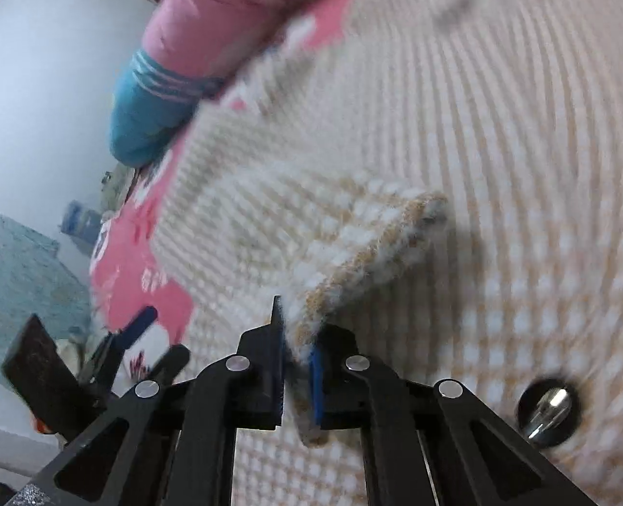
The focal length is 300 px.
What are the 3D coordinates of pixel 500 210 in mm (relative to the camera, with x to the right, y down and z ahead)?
(91, -19, 121)

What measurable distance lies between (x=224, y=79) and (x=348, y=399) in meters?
0.706

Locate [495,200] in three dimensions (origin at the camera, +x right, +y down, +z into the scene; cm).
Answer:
(9.0, -2.4, 12.4)

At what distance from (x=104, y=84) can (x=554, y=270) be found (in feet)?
9.166

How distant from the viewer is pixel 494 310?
11.1 cm

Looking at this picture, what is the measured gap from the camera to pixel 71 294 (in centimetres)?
168.3

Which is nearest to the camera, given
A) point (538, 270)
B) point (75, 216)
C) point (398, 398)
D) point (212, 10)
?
point (398, 398)

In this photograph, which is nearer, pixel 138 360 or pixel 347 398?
pixel 347 398

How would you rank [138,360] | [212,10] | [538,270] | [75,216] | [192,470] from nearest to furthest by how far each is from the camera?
[192,470] < [538,270] < [138,360] < [212,10] < [75,216]

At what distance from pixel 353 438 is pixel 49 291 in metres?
2.405

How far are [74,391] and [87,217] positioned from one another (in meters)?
2.103

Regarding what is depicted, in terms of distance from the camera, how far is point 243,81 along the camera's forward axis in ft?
1.522

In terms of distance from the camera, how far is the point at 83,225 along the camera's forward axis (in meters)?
1.625

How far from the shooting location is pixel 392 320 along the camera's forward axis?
143mm

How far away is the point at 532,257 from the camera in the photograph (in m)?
0.103

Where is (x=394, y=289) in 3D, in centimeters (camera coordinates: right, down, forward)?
(4.2, 1.9, 14.8)

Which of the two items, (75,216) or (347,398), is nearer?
(347,398)

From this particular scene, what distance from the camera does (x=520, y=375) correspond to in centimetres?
9.2

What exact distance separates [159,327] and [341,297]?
0.908 feet

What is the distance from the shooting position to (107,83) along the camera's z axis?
1.737 m

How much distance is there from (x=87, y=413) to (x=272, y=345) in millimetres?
141

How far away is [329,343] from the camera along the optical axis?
9.5 centimetres
